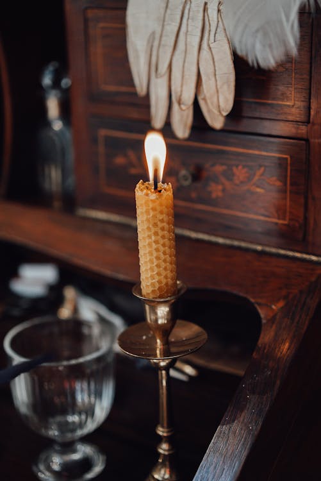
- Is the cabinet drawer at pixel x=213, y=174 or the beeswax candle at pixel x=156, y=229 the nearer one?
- The beeswax candle, by the look of it.
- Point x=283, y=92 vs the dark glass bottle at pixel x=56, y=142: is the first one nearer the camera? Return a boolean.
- True
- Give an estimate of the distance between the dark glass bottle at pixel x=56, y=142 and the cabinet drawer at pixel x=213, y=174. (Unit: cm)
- That's roughly 23.8 cm.
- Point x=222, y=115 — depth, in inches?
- Roughly 31.2 in from the viewpoint.
